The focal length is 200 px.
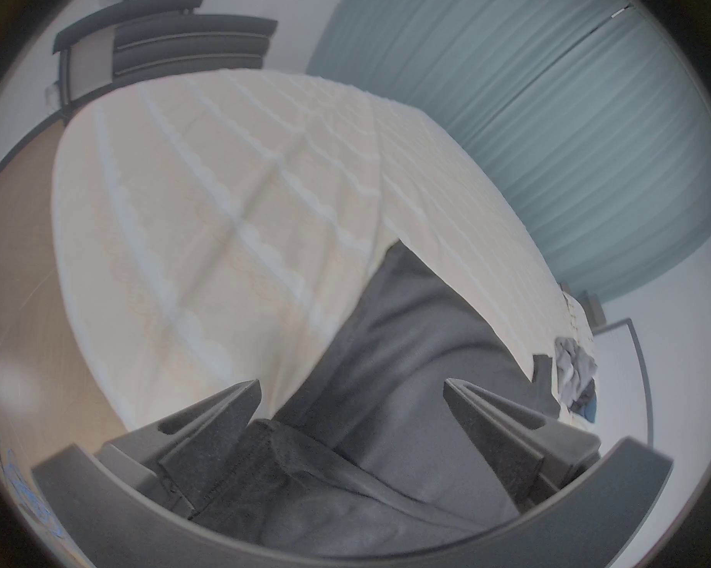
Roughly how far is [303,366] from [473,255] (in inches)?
13.07

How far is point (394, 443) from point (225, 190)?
25.3 cm

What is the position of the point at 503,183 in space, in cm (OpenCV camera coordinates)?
(101.0, -68.6, 108.7)

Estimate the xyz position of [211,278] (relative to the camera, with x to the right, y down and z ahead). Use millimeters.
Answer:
(-100, -4, 121)

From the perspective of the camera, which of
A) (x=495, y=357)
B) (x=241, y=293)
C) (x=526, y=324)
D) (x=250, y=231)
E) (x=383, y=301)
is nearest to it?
(x=241, y=293)

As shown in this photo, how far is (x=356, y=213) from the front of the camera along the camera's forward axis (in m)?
0.211

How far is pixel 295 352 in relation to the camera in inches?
5.12

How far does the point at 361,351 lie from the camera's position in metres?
0.145

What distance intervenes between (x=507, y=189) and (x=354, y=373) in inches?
62.55

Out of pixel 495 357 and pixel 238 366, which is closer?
pixel 238 366

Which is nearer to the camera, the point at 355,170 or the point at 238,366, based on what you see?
the point at 238,366

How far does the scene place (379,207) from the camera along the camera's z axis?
0.748 feet

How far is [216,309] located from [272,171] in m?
0.148

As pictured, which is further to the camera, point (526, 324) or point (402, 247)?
point (526, 324)

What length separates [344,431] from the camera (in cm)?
11.5

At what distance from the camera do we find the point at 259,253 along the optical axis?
14.5 centimetres

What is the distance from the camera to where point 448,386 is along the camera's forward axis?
0.085m

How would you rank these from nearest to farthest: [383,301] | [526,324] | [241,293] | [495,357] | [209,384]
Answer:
[209,384] → [241,293] → [383,301] → [495,357] → [526,324]

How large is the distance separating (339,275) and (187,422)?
0.142 m

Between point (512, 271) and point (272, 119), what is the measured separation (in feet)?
1.922

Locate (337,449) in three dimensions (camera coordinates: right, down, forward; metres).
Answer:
(-0.011, 0.110, 0.108)

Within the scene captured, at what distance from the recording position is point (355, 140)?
0.293 m

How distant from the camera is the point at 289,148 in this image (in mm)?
209
